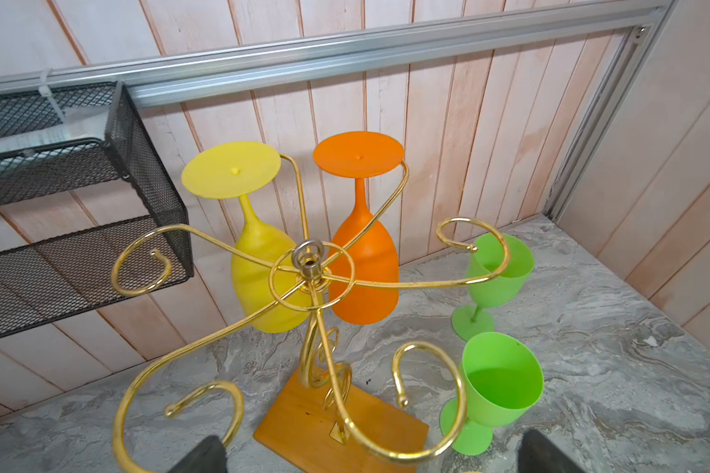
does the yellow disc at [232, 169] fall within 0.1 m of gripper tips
no
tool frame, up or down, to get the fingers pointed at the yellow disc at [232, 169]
up
